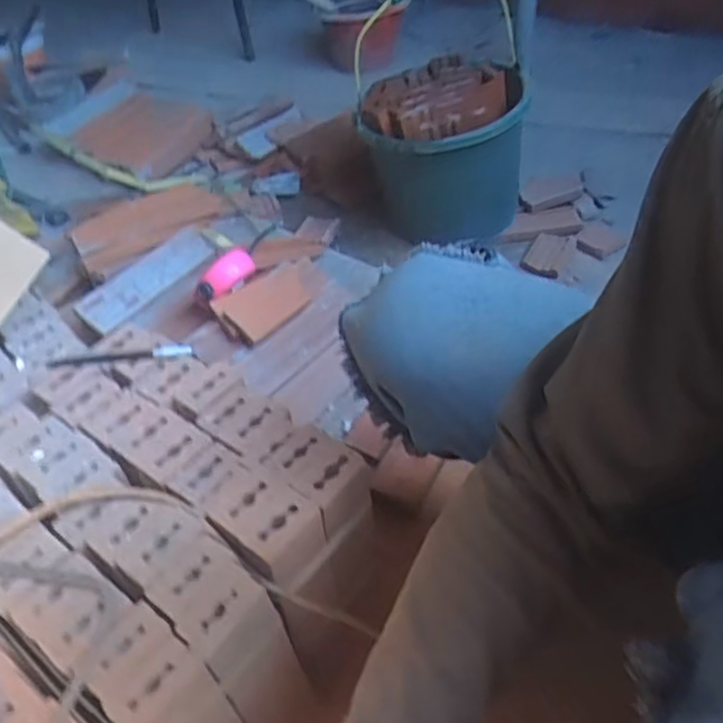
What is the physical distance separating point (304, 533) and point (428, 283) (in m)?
0.228

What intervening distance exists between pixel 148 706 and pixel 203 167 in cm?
119.9

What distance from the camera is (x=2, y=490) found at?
0.604 m

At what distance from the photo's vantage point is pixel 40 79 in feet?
5.671

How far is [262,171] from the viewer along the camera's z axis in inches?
55.49

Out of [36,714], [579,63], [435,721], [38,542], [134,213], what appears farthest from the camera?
[579,63]

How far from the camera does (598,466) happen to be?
35.6cm

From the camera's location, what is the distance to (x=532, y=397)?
1.326 ft

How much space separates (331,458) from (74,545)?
220mm

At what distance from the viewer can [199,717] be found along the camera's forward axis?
500mm

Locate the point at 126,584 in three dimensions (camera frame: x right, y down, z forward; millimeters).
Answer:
(-180, 171, 529)

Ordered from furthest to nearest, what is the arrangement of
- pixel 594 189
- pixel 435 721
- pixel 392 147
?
pixel 594 189, pixel 392 147, pixel 435 721

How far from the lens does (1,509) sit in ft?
1.920

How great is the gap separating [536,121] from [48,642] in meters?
1.310

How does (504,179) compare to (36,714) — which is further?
(504,179)

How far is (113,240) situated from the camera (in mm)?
1085

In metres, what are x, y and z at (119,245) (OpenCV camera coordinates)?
(-0.380, -0.182, 1.087)

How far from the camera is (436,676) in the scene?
1.235 feet

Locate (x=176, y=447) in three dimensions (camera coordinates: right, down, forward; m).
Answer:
(-0.168, 0.078, 0.630)

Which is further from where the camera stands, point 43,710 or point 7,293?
point 7,293

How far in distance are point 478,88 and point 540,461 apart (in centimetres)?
83.2

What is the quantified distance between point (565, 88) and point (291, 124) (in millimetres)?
605

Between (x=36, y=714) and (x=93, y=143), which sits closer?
(x=36, y=714)
